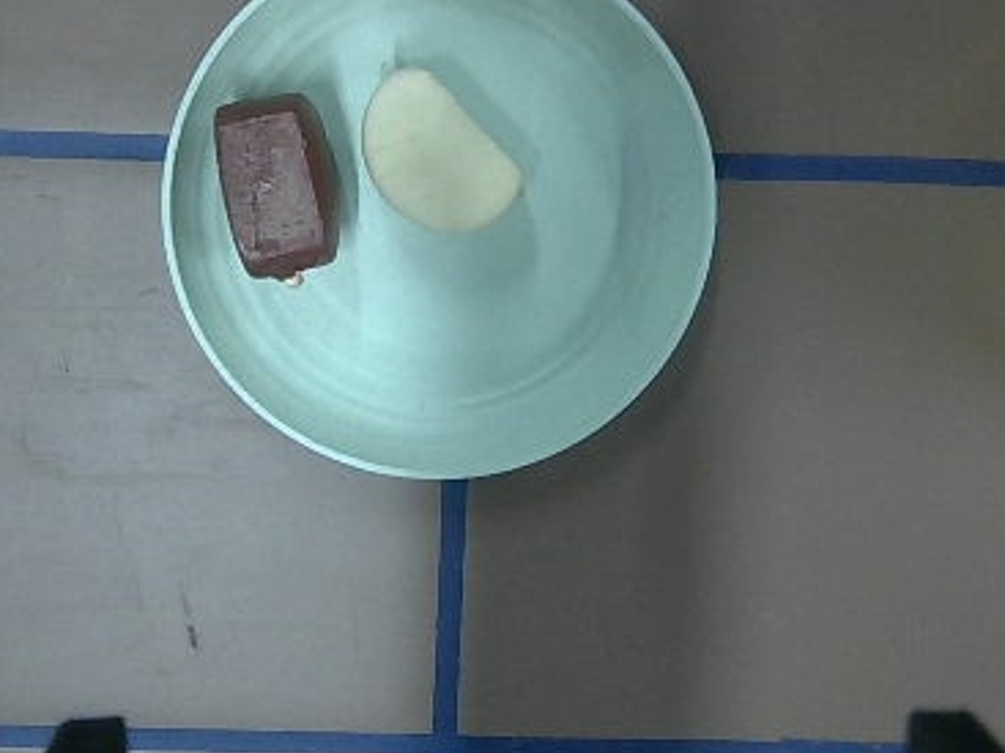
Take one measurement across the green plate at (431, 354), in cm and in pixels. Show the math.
Physical span ~ 19.9 cm
Edges: (162, 203), (713, 203)
Span in pixels = 713 - 162 = 551 px
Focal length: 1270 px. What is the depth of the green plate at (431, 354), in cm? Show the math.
Depth = focal length * physical span / span in pixels = 1270 * 19.9 / 551 = 45.9 cm
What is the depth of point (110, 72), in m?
0.473
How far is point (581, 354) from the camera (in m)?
0.483
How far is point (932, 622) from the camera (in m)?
0.509
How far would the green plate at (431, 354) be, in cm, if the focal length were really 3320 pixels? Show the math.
Depth = focal length * physical span / span in pixels = 3320 * 19.9 / 551 = 119.9 cm
